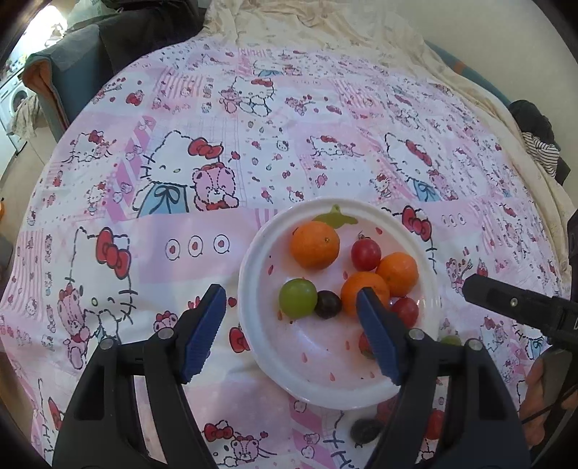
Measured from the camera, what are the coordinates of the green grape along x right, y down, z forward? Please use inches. [0.2, 2.1, 6.6]
